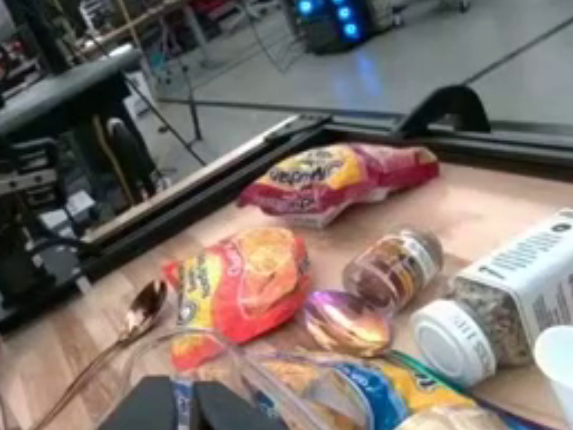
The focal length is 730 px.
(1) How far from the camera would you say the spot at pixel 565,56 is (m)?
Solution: Around 3.561 metres.
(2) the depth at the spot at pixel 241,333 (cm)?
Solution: The camera is 50.5 centimetres from the spot at pixel 241,333.
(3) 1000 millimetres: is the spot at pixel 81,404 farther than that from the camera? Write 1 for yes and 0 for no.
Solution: 0
